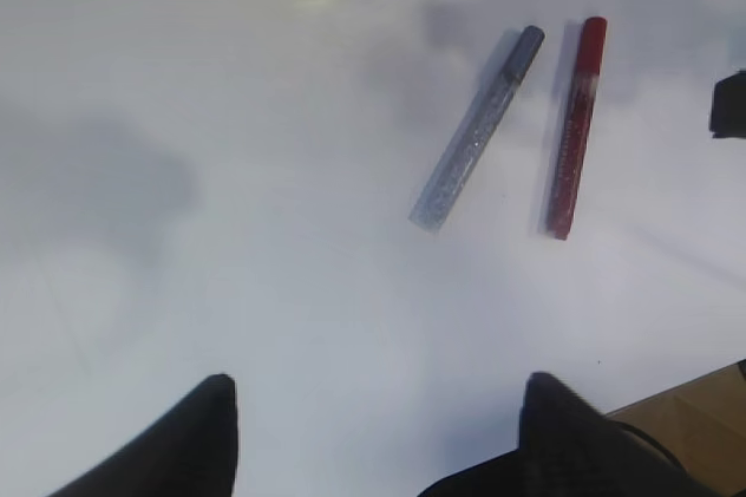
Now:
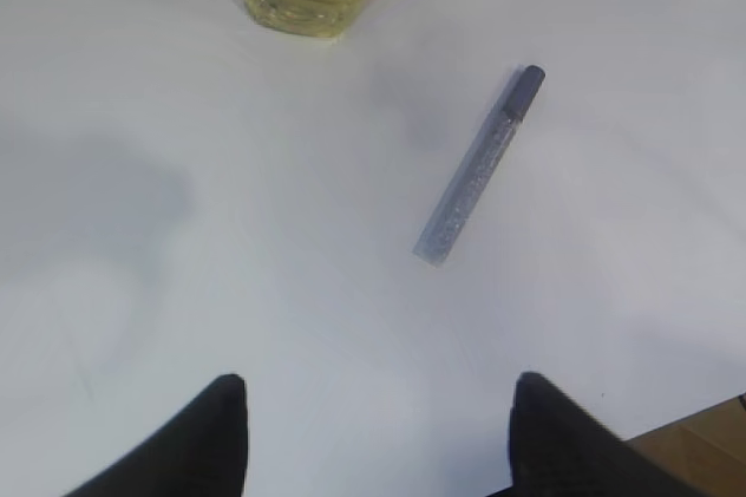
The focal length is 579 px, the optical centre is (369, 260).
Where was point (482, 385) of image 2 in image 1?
[477, 352]
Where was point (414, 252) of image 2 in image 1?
[410, 218]
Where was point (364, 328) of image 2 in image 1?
[359, 295]
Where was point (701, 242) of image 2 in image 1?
[701, 209]
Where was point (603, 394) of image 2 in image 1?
[599, 362]
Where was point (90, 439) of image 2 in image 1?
[83, 405]
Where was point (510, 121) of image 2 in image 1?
[508, 84]
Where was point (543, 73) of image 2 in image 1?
[543, 34]
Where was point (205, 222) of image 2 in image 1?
[197, 186]
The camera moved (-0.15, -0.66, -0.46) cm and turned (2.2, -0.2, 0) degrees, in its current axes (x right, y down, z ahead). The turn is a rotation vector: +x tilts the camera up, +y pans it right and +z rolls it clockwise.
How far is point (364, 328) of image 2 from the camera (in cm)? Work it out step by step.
In image 1: (359, 295)
Lens distortion: small
Without the rotation = (359, 295) rotated by (-2.2, 0.2, 0) degrees = (361, 317)
Parallax in y = 317 - 328 = -11 px
Pixels from centre = 317 - 260 = 57 px
Depth = (focal length * move down - pixels from centre * move ahead) / parallax = (579 * (-0.66) - 57 * (-0.46)) / (-11) = (-382.14 - (-26.22)) / (-11) = -355.92 / (-11) = 32.4 cm
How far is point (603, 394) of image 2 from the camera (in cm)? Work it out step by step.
In image 1: (599, 362)
Lens distortion: small
Without the rotation = (599, 362) rotated by (-2.2, 0.2, 0) degrees = (603, 385)
Parallax in y = 385 - 394 = -9 px, too small to triangulate
Depth by eye: about 36.6 cm
